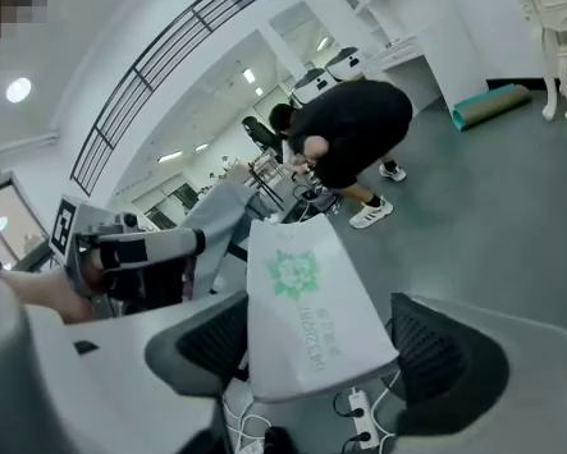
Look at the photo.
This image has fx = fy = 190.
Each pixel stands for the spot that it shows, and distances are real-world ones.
Q1. need distance point (352, 36) to point (343, 124)
A1. roughly 2467 mm

Q2. Depth of point (255, 46) from the viewer?
A2. roughly 2867 mm

Q3. When you look at this picture and think about how far things are from the camera, which would you say is nearer, point (406, 261) or point (205, 47)?
A3. point (406, 261)

Q4. Which one is closer up, point (384, 165) or point (343, 124)?
A4. point (343, 124)

Q5. I'd like the distance from the camera to point (352, 36).
A5. roughly 1765 mm

Q6. Give an estimate of the distance between point (406, 261) and point (346, 100).
A6. roughly 769 mm

Q7. depth of point (346, 100)
A7. roughly 678 mm

Q8. How distant is point (205, 47) from point (255, 46)?
A8. roughly 1045 mm

